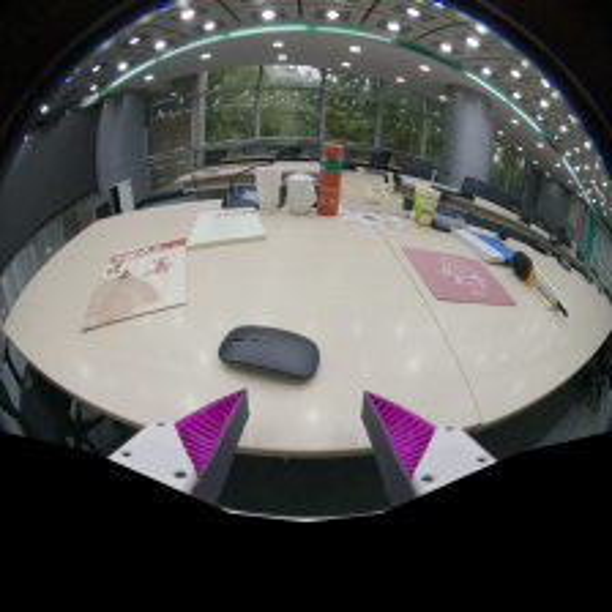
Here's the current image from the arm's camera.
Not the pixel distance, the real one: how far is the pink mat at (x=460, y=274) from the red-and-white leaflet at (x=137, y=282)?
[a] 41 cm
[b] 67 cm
[b]
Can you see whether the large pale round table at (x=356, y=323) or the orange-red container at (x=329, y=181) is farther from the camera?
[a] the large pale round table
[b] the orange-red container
[b]
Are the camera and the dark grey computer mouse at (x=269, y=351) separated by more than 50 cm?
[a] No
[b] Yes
[a]
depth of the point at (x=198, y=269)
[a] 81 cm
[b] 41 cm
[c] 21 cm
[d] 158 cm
[b]
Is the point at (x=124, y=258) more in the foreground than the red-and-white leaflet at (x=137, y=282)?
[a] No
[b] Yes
[a]
